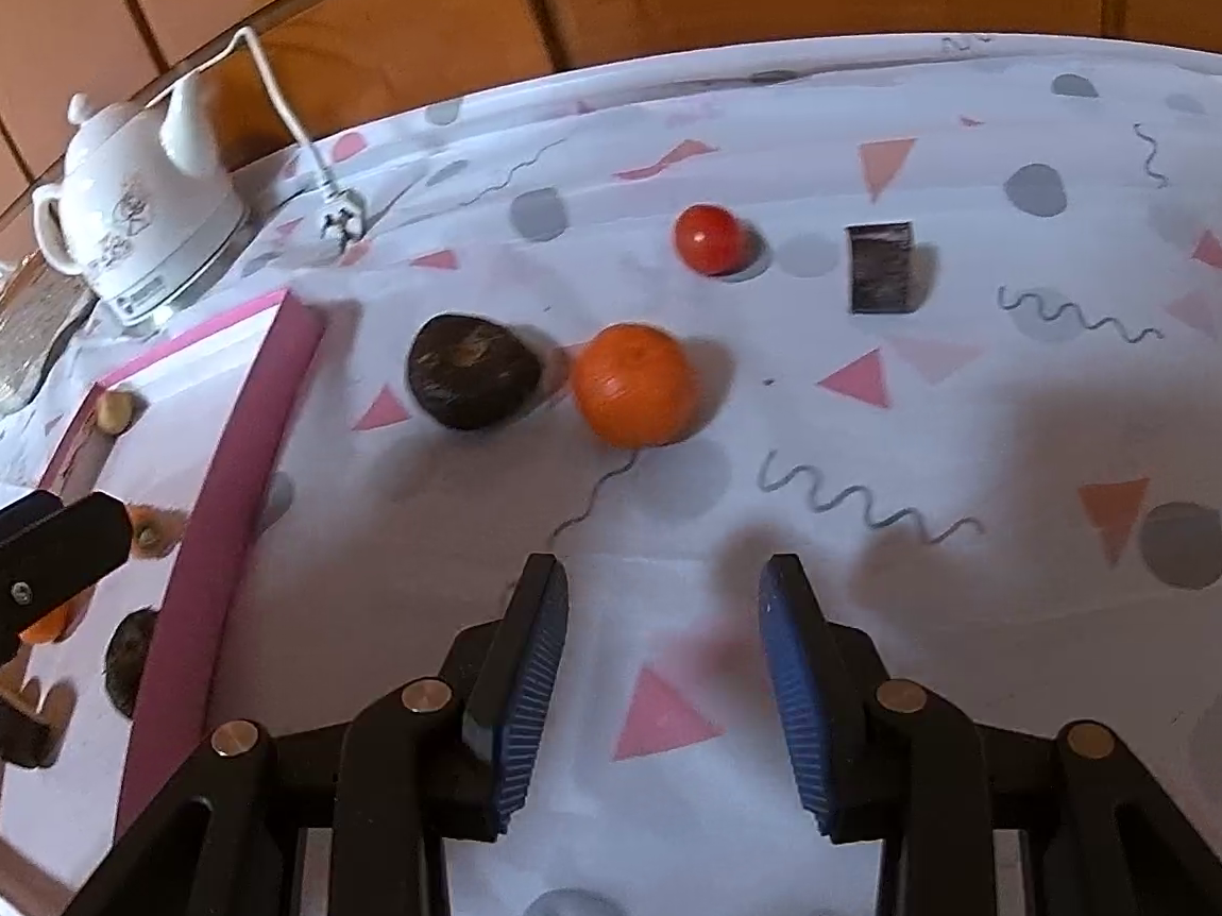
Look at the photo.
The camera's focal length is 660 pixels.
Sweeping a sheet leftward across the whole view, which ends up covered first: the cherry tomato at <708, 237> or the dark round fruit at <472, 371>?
the cherry tomato

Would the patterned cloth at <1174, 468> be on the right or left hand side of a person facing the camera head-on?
left

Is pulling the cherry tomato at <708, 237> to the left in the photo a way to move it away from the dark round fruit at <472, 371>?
no

